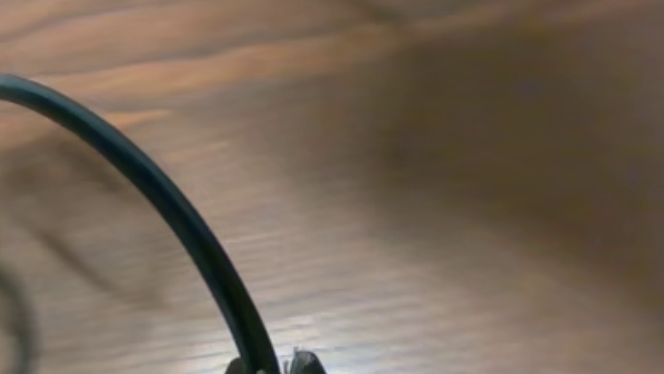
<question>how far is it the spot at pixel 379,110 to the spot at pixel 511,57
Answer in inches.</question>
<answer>2.0 in</answer>
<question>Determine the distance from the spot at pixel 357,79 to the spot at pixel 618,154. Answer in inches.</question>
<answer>3.8 in</answer>
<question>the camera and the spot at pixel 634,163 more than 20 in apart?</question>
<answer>no</answer>
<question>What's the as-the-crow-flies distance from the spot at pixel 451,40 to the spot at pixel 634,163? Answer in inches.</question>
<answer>3.0 in</answer>
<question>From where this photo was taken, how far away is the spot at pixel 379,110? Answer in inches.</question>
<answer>8.5 in</answer>
